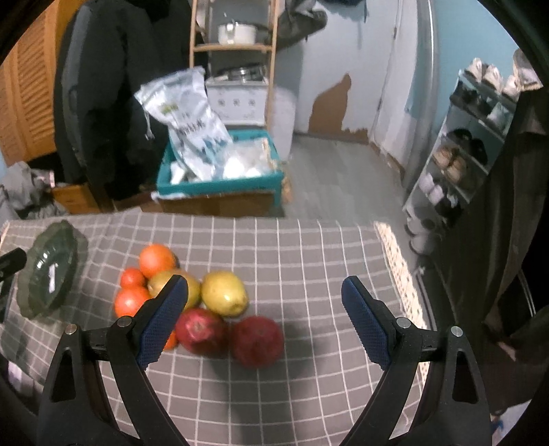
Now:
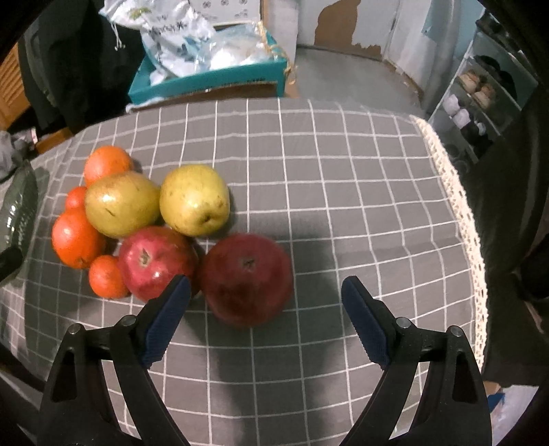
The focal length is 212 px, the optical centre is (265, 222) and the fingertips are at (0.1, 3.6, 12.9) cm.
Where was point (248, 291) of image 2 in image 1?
[260, 346]
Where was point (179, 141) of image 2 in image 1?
[208, 246]
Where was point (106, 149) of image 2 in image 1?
[158, 247]
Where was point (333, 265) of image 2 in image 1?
[309, 334]
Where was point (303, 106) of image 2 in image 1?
[294, 226]
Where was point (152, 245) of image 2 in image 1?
[203, 320]
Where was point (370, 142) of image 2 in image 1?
[339, 252]
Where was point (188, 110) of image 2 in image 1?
[214, 223]
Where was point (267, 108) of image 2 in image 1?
[269, 228]
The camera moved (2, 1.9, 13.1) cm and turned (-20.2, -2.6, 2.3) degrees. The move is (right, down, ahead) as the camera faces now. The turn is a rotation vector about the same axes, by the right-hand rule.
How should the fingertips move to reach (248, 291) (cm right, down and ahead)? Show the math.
Same point in image 1: (260, 346)
Lens distortion: too large to triangulate
Depth ≈ 12.7 cm
Right of the camera ≈ -1.1 cm
Down from the camera ≈ 4.3 cm
From the fingertips = (right, down, depth) − fingertips = (-1.1, 4.3, 12.7) − (0.1, 3.6, 12.9) = (-1.2, 0.7, -0.2) cm
Is that point where the fingertips would close? yes
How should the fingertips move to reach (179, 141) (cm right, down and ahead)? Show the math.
Same point in image 1: (208, 246)
Lens distortion: too large to triangulate
Depth ≈ 23.8 cm
Right of the camera ≈ -10.8 cm
Down from the camera ≈ -10.2 cm
From the fingertips = (right, down, depth) − fingertips = (-10.8, -10.2, 23.8) − (0.1, 3.6, 12.9) = (-10.9, -13.8, 10.9) cm
Is that point where the fingertips would close? no
